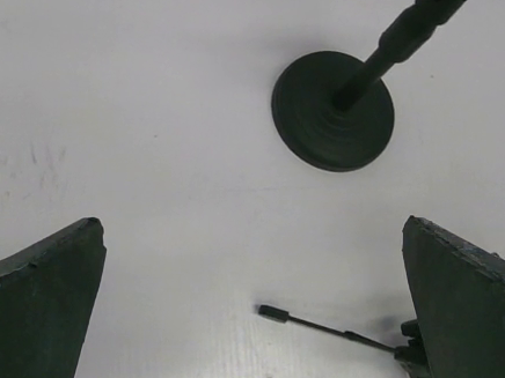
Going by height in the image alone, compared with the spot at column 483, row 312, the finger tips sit higher.
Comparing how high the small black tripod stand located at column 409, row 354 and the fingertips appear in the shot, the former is lower.
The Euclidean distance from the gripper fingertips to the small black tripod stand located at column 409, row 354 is 10 inches.
